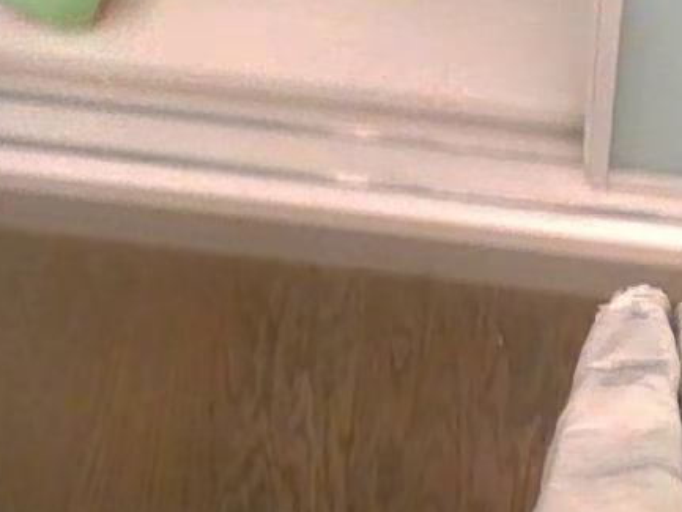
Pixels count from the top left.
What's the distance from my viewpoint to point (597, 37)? 61.4 cm.
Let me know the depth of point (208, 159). 83.3 cm.
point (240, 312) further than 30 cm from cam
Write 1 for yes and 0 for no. 1
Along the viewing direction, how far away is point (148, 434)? 81.0 cm.
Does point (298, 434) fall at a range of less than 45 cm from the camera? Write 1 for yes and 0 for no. 0
